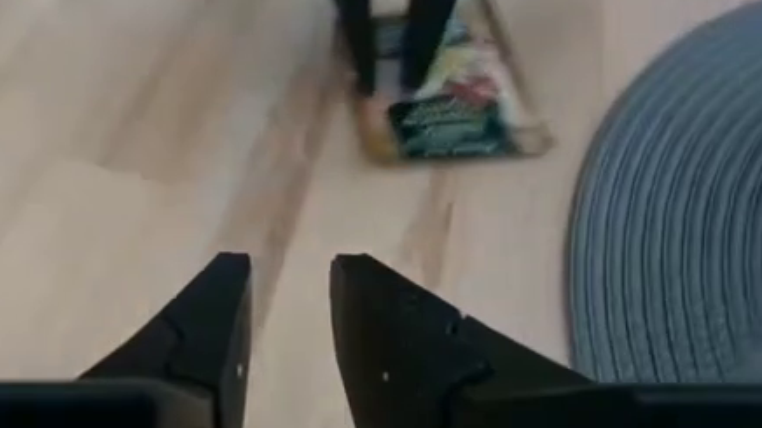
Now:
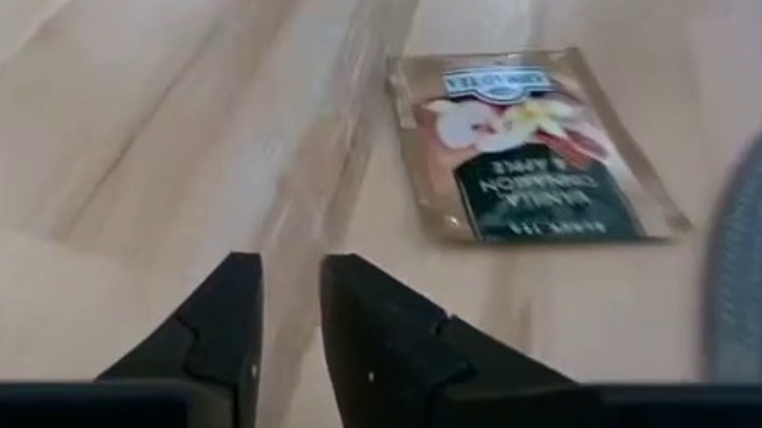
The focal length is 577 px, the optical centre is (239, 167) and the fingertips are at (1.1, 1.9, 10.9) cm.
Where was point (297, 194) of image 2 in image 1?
[284, 123]
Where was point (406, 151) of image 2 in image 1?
[352, 96]
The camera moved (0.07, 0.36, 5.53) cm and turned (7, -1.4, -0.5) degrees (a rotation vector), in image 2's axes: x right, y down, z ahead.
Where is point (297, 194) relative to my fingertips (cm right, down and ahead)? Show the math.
Same point in image 1: (284, 123)
Lens distortion: small
Corrected for the turn = (284, 123) rotated by (-7, 1.4, 0.5) degrees = (298, 194)
Shift in x = 298 - 297 = 1 px, too small to triangulate
Depth ~ 16.5 cm
Right of the camera = (x - centre x) * depth / focal length = (297 - 239) * 16.5 / 577 = 1.7 cm
Down from the camera = (y - centre y) * depth / focal length = (194 - 167) * 16.5 / 577 = 0.8 cm
Offset = (right, down, depth) - fingertips = (1.7, 0.8, 16.5) - (1.1, 1.9, 10.9) = (0.6, -1.1, 5.6) cm
Is that point where the fingertips would close? no
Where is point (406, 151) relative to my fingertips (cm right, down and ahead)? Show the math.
Same point in image 1: (352, 96)
Lens distortion: small
Corrected for the turn = (352, 96) rotated by (-7, 1.4, 0.5) degrees = (366, 168)
Shift in x = 366 - 406 = -40 px
Pixels from centre = 366 - 239 = 127 px
Depth = (focal length * move right - pixels from centre * move ahead) / shift = (577 * 0.07 - 127 * 5.53) / (-40) = (40.39 - 702.31) / (-40) = -661.92 / (-40) = 16.5 cm
Right of the camera = (x - centre x) * depth / focal length = (406 - 239) * 16.5 / 577 = 4.8 cm
Down from the camera = (y - centre y) * depth / focal length = (151 - 167) * 16.5 / 577 = -0.5 cm
Offset = (right, down, depth) - fingertips = (4.8, -0.5, 16.5) - (1.1, 1.9, 10.9) = (3.7, -2.4, 5.6) cm
Is that point where the fingertips would close? no
